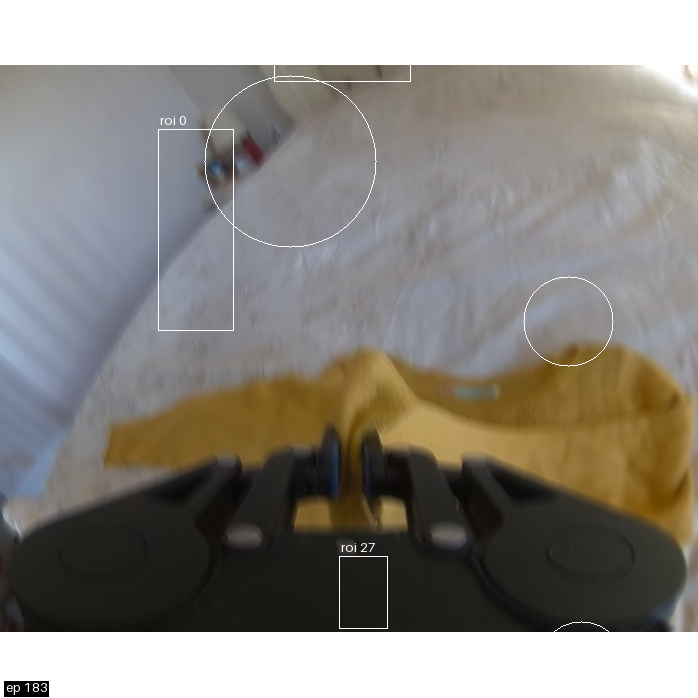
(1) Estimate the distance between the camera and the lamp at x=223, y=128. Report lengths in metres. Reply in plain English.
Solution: 1.484m from the camera.
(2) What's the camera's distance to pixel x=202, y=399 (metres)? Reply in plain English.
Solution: Maybe 0.485m.
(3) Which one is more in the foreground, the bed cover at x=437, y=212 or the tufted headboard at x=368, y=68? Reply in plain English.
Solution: Closer: the bed cover
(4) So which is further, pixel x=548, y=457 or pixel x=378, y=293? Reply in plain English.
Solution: Pixel x=378, y=293 is farther.
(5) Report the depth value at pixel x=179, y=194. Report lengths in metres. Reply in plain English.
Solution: It's 1.566m away.
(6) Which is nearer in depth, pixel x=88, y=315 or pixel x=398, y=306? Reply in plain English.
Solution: The closer one is pixel x=398, y=306.
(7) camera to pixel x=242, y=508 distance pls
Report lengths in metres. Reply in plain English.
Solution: It's 0.065m away.
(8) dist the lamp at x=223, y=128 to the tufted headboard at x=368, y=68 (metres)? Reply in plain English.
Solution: 0.822m or so.
